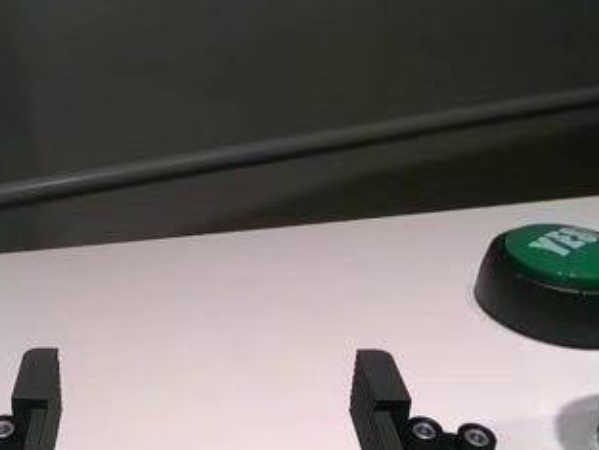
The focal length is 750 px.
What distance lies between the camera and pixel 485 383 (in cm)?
37.6

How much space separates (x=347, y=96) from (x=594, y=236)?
1.269 ft

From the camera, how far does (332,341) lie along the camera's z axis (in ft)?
1.306

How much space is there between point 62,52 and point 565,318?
430mm

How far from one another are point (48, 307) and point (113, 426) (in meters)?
0.108

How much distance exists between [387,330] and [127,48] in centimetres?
35.9

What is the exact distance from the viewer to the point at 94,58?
62.0 centimetres

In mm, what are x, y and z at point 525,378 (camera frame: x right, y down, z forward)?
(104, 71, 381)

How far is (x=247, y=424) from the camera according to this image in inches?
13.30

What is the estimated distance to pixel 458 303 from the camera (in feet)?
1.437

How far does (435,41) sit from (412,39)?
30 millimetres

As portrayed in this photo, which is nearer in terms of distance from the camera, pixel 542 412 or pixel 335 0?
pixel 542 412

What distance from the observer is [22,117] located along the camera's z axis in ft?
1.995

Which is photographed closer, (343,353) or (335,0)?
(343,353)

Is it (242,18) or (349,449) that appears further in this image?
(242,18)

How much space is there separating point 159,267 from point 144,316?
56 mm

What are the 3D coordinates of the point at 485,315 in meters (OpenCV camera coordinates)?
(0.097, 0.047, 0.430)

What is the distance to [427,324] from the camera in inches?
16.46

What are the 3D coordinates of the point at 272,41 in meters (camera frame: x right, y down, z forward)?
(-0.025, -0.172, 0.700)

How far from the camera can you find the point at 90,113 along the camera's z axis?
640 millimetres

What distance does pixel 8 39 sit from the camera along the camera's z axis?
0.576m
